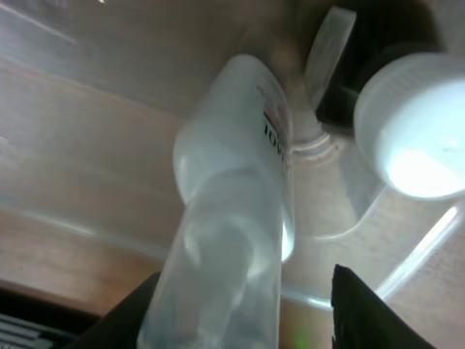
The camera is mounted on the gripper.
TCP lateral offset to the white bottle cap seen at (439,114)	Right: 4.0 centimetres.
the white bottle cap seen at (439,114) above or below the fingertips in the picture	Above.
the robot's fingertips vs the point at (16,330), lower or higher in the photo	Higher.
